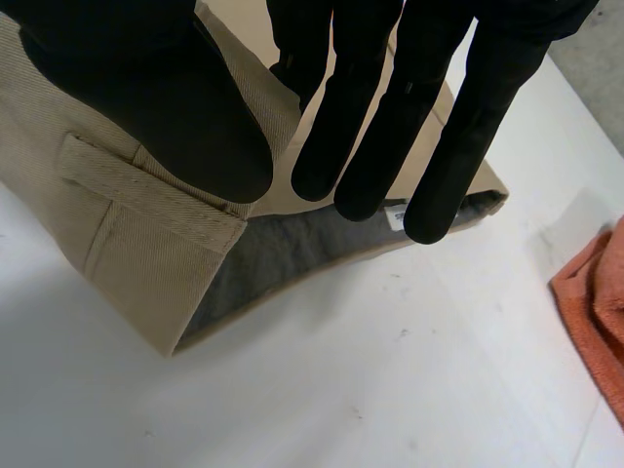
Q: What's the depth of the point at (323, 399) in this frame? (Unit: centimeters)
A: 17.9 centimetres
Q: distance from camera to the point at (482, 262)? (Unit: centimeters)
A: 28.3 centimetres
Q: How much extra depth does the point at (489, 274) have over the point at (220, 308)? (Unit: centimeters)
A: 10.9 centimetres
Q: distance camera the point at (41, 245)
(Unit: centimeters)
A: 14.8 centimetres
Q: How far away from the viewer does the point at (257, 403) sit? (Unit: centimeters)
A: 16.4 centimetres
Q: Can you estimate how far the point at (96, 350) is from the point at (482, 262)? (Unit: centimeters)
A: 25.1 centimetres
